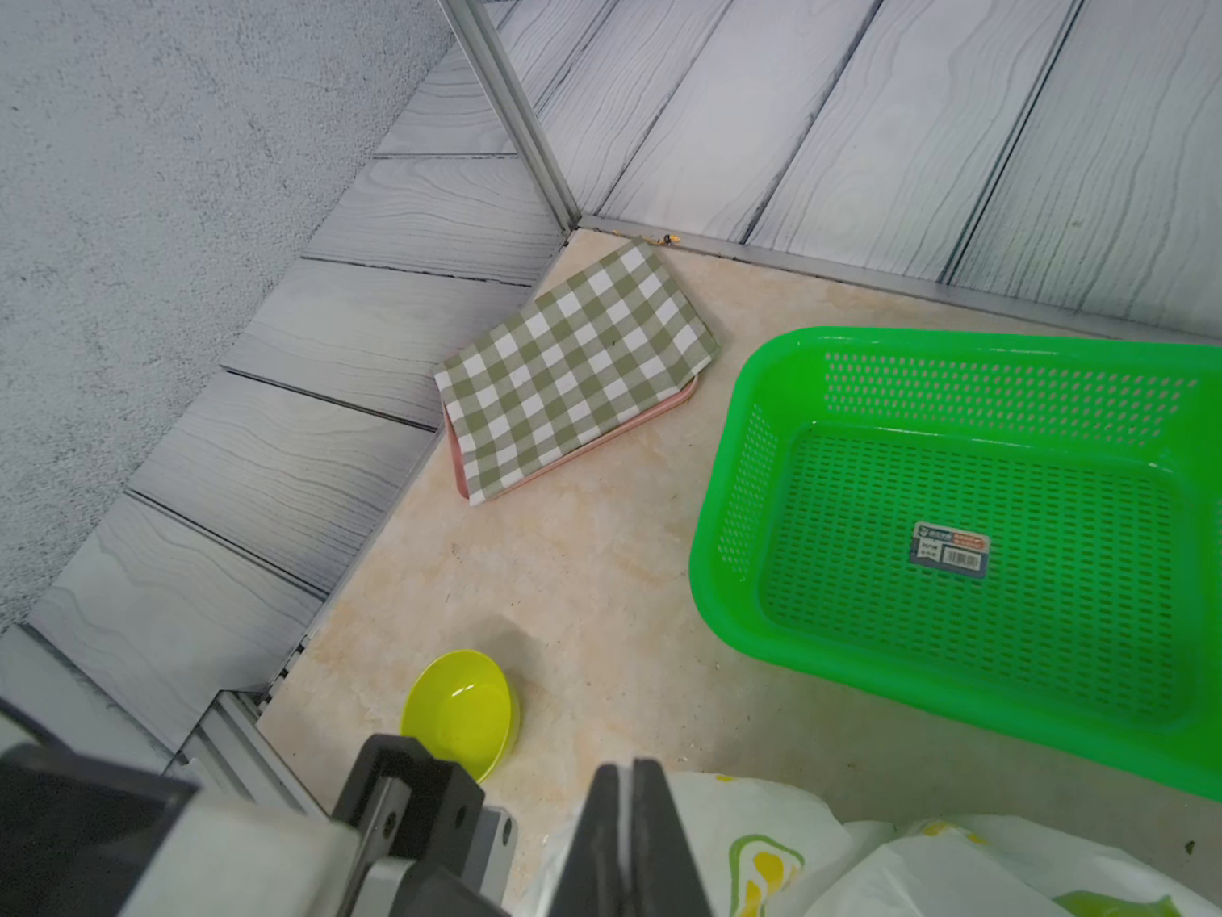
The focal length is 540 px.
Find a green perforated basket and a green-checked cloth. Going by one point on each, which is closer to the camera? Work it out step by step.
Green perforated basket: pixel (1058, 538), depth ≈ 41.6 cm
Green-checked cloth: pixel (579, 363), depth ≈ 63.8 cm
Depths: 41.6 < 63.8
Answer: green perforated basket
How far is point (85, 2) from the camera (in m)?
0.384
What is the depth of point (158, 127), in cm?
43.4
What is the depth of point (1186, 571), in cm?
38.3
